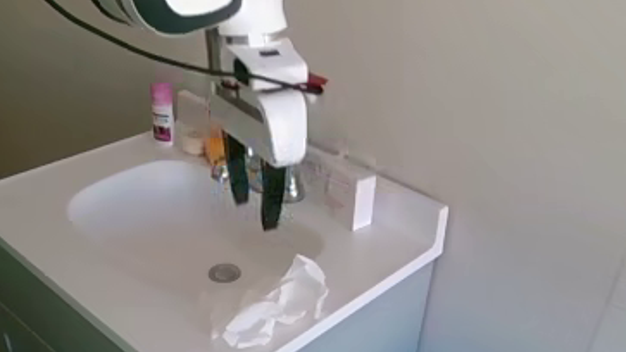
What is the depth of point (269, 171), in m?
0.756
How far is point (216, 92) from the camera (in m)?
0.813
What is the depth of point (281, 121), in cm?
69.3
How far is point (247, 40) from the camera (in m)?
0.698
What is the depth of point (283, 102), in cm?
68.9
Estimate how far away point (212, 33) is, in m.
0.710
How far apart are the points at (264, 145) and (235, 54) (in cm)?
9.7
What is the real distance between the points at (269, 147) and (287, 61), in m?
0.088
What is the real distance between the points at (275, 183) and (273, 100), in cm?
11.1
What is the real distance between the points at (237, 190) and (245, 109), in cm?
14.0
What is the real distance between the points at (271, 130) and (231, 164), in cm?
16.3
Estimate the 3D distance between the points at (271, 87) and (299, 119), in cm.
4.3
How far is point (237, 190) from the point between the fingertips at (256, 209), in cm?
4.3
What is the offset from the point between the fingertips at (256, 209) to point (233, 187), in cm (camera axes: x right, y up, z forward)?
-3.0, 3.0, 1.9
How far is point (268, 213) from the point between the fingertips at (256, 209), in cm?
5.2
